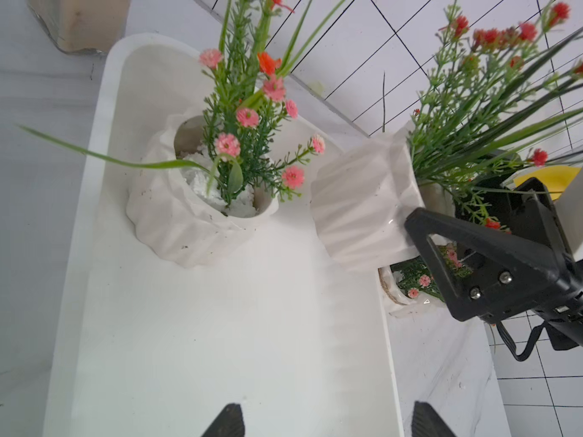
For the fingertips to be even with the white flower pot seen at (366, 194), the arm must advance 12 cm.
To be level with the potted gypsophila seen at (208, 183), the gripper must still advance 13 cm.
Compared with the fingertips, the white flower pot seen at (366, 194) sits off to the side by 3 cm right.
